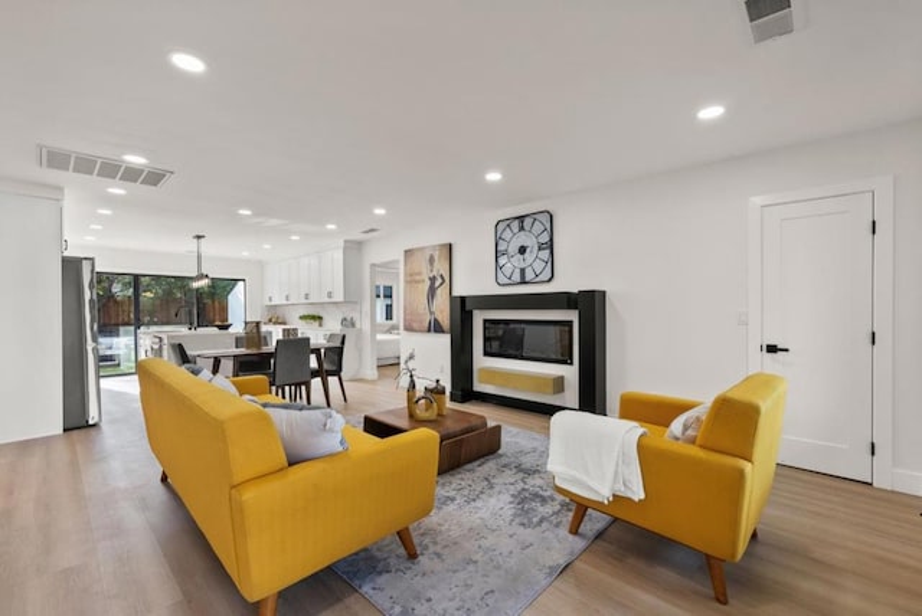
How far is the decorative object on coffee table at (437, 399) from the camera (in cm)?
348.8
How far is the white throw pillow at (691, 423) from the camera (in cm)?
204.5
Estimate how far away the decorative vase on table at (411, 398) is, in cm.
340.8
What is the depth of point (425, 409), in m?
3.396
